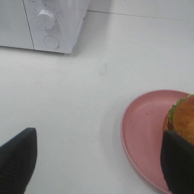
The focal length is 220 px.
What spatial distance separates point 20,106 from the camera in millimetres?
437

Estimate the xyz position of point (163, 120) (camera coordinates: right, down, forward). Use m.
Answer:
(0.126, 0.045, 0.412)

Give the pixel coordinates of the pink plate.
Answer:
(144, 122)

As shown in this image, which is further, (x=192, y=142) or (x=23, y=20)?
(x=23, y=20)

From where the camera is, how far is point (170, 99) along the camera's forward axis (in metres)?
0.437

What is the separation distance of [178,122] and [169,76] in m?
0.197

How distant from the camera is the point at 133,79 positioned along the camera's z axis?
1.610 ft

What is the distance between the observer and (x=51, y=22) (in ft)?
1.466

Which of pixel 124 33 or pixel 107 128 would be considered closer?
pixel 107 128

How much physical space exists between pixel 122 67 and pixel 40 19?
214mm

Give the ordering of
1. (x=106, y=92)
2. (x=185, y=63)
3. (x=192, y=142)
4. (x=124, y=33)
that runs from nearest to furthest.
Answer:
(x=192, y=142)
(x=106, y=92)
(x=185, y=63)
(x=124, y=33)

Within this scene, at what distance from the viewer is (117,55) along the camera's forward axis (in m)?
0.546

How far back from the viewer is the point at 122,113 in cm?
42.9

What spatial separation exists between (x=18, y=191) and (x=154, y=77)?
44.2 centimetres

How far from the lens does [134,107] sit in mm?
417

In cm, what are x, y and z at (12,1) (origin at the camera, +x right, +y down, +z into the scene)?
(-17.3, -19.7, 44.1)

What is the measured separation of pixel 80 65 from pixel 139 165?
0.273 meters

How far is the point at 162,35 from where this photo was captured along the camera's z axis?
608 mm
